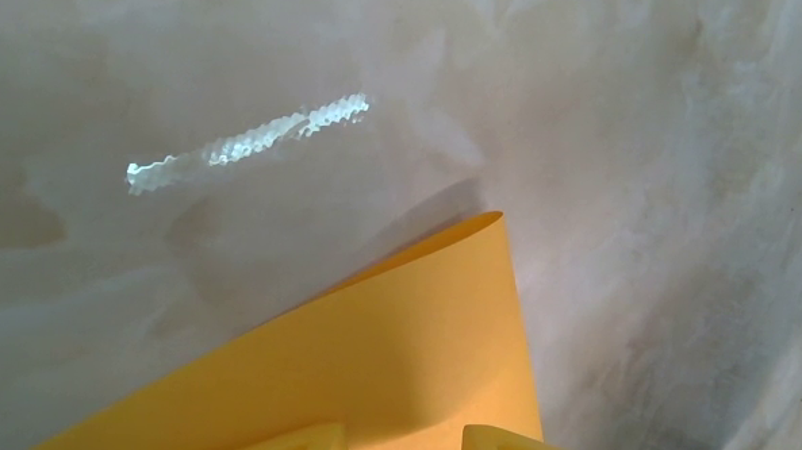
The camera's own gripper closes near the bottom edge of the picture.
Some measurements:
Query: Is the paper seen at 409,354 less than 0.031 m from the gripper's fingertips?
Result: Yes
